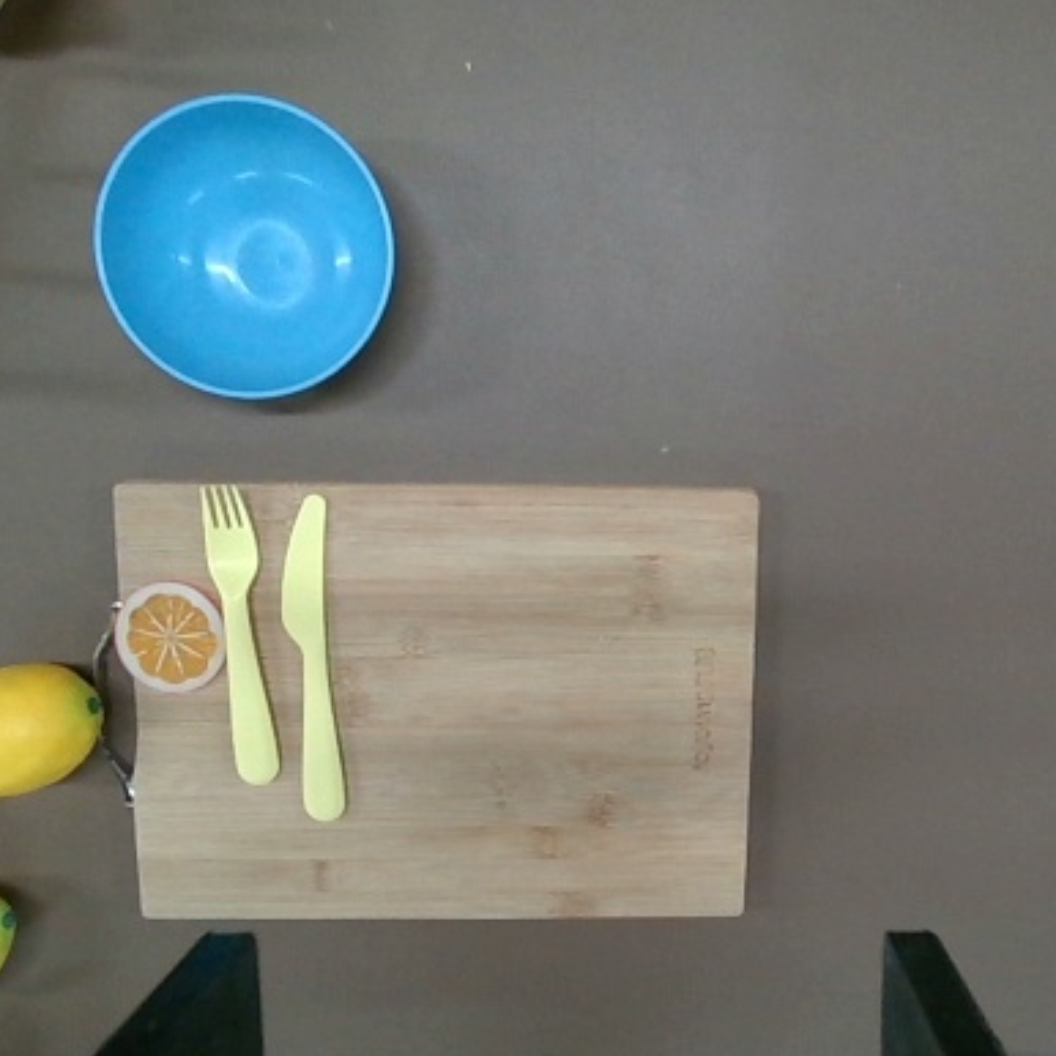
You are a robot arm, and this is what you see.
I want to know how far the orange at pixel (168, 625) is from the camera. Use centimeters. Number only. 54.5
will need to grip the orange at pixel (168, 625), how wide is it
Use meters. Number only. 0.055
